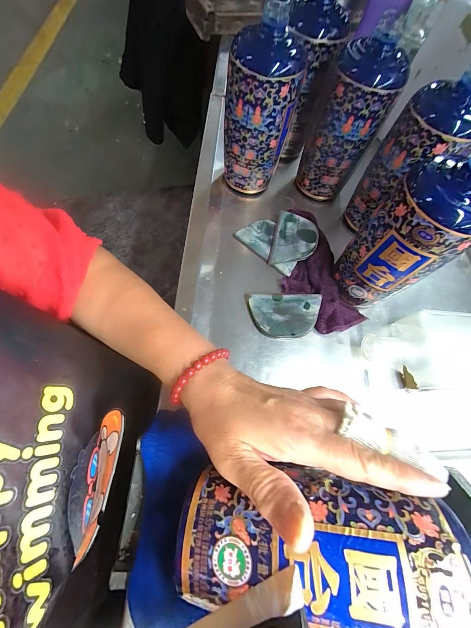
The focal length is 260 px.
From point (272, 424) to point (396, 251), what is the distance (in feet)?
0.65

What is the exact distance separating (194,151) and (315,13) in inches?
41.26

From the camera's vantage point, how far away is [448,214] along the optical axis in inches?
8.43

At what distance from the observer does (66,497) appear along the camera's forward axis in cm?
17.8

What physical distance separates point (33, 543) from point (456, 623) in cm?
22.9

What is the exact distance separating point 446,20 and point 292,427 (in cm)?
56.6

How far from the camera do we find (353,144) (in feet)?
1.07

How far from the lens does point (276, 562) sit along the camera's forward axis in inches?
5.51

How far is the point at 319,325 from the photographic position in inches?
12.63

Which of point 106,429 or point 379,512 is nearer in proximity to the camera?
point 379,512

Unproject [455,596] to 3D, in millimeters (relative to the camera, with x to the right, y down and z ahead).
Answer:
(104, 134, 125)

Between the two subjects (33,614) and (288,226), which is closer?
(33,614)

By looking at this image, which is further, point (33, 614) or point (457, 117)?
point (457, 117)

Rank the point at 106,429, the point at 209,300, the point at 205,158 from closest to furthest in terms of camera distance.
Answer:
the point at 106,429 < the point at 209,300 < the point at 205,158

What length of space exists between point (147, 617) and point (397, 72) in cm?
53.9

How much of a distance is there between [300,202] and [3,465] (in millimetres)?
445

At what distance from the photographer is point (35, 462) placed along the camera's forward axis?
16.6cm

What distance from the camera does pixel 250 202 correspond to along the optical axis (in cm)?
41.3

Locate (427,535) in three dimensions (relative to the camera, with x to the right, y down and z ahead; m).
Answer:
(0.102, 0.117, 0.139)

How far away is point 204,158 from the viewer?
1.03 meters

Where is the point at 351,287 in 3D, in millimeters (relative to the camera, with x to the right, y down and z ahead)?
(140, -32, 315)

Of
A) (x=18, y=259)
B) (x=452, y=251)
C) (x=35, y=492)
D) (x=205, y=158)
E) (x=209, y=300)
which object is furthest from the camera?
(x=205, y=158)

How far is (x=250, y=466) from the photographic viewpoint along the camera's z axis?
0.15 m
